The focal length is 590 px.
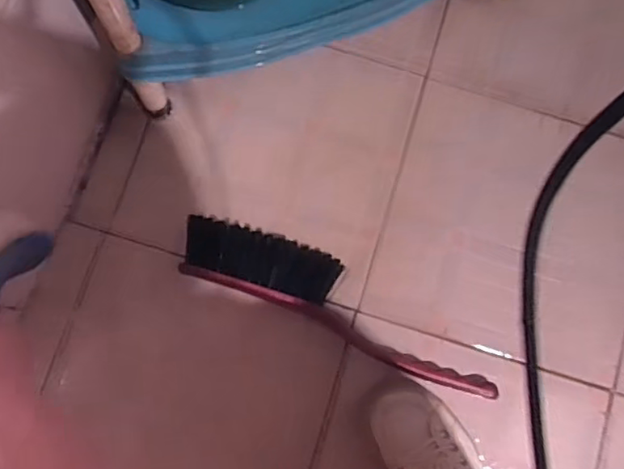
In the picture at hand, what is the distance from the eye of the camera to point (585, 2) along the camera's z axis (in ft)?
2.346

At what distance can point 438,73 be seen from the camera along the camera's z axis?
729 millimetres

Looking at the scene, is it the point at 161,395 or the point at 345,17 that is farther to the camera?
the point at 161,395

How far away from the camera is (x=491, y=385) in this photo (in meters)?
0.648

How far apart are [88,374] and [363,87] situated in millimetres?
463

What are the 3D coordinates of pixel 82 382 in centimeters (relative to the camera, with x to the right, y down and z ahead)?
(-25.3, 16.3, 65.2)

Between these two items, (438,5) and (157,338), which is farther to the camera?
(438,5)

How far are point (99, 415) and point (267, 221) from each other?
28.7 centimetres

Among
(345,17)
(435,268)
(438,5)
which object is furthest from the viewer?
(438,5)

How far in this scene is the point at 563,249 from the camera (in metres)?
0.711

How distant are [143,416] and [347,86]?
1.490 ft

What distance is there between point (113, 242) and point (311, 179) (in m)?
0.239

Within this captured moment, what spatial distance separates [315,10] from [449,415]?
0.439 metres

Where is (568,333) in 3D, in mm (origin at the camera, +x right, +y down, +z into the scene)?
(308, 119, 708)

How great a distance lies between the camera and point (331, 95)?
720mm

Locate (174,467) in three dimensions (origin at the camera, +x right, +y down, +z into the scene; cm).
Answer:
(-15.4, 26.1, 66.1)

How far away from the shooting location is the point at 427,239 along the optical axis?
665 mm

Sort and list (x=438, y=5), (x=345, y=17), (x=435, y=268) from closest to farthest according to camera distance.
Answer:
(x=345, y=17)
(x=435, y=268)
(x=438, y=5)

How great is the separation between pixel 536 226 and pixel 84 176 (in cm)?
58.9

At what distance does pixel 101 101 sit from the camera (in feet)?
2.212

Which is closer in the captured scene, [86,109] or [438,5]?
[86,109]

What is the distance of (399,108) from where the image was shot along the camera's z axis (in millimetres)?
715

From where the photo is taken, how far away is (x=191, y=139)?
704 mm
